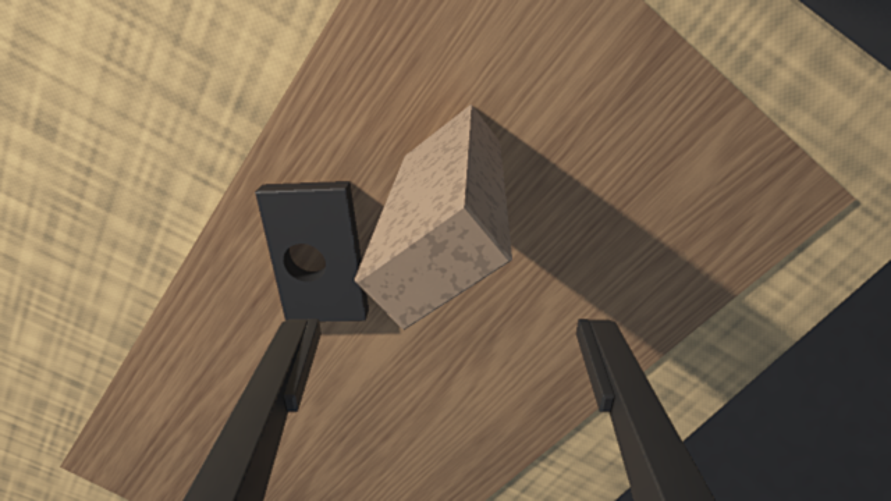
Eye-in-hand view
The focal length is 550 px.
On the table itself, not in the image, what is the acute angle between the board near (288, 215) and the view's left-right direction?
86°

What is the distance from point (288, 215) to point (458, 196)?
12.8 cm

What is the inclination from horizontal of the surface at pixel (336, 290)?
0°

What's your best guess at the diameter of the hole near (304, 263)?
2.0 cm

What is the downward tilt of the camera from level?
63°

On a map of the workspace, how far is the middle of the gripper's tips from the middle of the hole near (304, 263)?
8.9 cm

